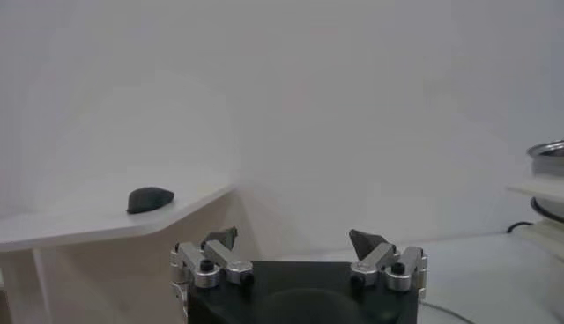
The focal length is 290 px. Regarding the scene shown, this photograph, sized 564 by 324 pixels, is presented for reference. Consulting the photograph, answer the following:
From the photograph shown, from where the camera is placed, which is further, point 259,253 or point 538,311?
point 259,253

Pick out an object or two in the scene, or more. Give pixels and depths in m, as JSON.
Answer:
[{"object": "mouse", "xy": [149, 198], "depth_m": 0.529}]

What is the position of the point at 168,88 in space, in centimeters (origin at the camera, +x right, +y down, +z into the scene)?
(-28.5, -18.6, 71.9)

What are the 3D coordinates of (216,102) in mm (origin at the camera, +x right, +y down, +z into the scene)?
(-164, -148, 708)

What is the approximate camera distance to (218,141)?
2.369ft

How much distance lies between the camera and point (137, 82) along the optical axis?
2.383 ft

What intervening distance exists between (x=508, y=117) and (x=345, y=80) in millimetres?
362

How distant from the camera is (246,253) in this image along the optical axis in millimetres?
758

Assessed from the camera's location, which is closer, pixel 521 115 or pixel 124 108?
pixel 521 115

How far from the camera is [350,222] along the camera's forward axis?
70.5 centimetres

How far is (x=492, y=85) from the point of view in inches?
24.44

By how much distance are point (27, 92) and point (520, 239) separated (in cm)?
124.1

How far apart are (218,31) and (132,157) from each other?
392mm

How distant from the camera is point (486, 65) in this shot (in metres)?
0.618

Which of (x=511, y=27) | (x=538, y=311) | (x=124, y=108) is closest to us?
(x=538, y=311)

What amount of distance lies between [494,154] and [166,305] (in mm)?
923

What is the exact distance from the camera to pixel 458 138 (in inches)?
25.39

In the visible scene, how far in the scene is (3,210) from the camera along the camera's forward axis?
0.836m
